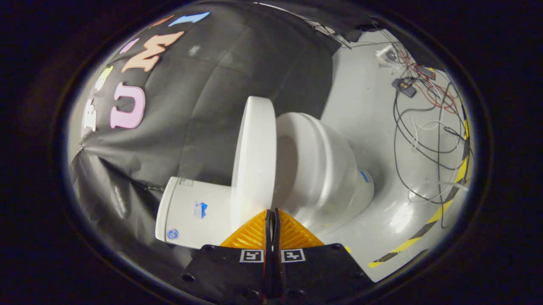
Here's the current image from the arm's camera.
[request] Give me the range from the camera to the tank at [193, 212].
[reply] ~38.6 cm
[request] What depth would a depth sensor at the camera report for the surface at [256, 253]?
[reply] ~6.4 cm
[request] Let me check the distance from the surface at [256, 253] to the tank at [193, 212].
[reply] ~45.0 cm
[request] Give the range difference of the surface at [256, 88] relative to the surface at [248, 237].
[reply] ~45.4 cm
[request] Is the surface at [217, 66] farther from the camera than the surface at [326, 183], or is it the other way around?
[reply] The surface at [217, 66]
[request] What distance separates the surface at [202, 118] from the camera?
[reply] ~53.2 cm
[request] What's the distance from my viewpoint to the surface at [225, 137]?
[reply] ~61.5 cm
